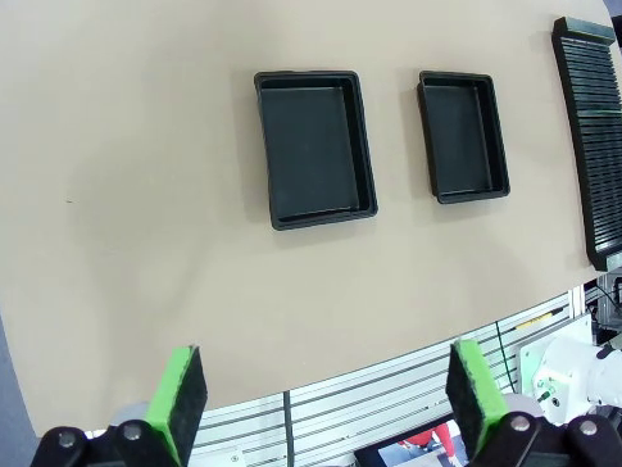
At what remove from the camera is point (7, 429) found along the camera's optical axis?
117.6 cm

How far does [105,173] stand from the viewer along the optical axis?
0.497 m

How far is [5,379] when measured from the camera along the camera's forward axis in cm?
117.9

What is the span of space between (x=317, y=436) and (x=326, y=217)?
407 millimetres

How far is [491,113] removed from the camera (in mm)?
653

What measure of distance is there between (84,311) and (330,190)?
339mm

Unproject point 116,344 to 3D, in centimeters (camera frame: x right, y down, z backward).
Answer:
(-23.0, 13.2, -50.2)

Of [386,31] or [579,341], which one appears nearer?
[386,31]

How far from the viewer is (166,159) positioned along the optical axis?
0.521 meters

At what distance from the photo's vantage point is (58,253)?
0.479 m

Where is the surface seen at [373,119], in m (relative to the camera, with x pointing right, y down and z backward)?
(0.085, -0.154, -0.610)

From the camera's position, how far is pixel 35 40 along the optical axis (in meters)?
0.460

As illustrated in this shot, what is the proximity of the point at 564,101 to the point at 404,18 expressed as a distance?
1.188 ft

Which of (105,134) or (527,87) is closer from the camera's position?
(105,134)

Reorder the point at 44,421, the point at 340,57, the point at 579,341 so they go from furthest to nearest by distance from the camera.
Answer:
the point at 579,341
the point at 340,57
the point at 44,421

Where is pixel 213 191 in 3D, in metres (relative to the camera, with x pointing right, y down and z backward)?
(-0.116, -0.049, -0.540)

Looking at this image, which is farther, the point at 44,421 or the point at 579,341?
the point at 579,341

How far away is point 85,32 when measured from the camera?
18.94 inches

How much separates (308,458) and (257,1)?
0.716 m

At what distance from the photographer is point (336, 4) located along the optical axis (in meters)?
0.591

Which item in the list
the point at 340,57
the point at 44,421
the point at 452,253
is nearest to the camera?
the point at 44,421

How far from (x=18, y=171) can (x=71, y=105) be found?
99 millimetres

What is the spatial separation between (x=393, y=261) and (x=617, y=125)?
588 mm
